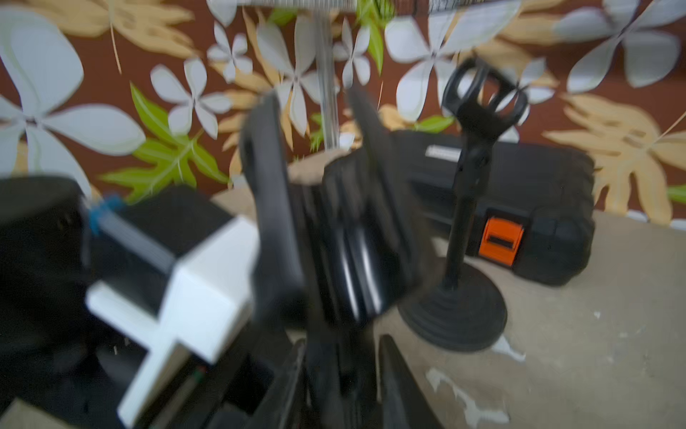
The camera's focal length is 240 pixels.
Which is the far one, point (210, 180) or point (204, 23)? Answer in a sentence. The more distant is point (210, 180).
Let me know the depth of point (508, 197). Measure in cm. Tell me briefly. Depth: 28.8 cm.
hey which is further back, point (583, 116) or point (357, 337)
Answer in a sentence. My answer is point (583, 116).
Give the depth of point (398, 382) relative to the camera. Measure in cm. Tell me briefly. Maybe 6.2 cm.
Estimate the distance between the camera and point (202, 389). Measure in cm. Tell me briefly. Somewhere near 10.6 cm.
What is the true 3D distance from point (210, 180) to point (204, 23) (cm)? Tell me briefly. 30.1 cm or so.
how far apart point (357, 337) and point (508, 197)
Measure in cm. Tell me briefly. Just about 29.6 cm.
